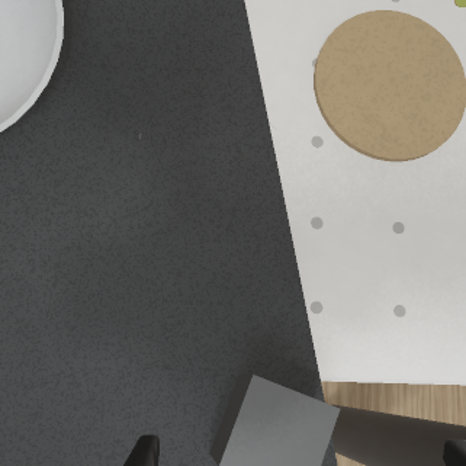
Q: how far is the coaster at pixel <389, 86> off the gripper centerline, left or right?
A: Right: 3.0 in
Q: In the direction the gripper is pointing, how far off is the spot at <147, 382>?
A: 5.2 in
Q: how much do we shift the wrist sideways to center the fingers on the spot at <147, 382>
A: Left: 2.2 in
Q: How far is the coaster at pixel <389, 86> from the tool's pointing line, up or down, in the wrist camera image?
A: Up: 4.4 in
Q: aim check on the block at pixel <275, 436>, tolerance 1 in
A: No
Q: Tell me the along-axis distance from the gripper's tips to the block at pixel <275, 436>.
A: 3.6 in
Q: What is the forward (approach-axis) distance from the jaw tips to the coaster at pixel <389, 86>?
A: 8.0 in
